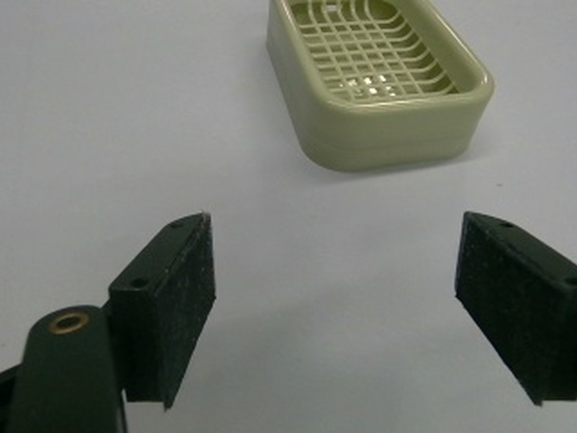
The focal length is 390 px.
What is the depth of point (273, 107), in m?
0.20
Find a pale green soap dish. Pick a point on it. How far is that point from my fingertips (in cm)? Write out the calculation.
Where the fingertips would meet: at (329, 242), depth ≈ 11.4 cm
Pale green soap dish: at (386, 85), depth ≈ 19.1 cm
Forward = object depth - fingertip depth = 19.1 - 11.4 = 7.7 cm
Right of the fingertips ≈ 3.5 cm
Down from the fingertips ≈ -7.2 cm
Straight-line distance = √(forward² + right² + down²) = √(7.7² + 3.5² + (-7.2)²) = 11.1 cm
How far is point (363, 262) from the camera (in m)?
0.15
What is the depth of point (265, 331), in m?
0.14
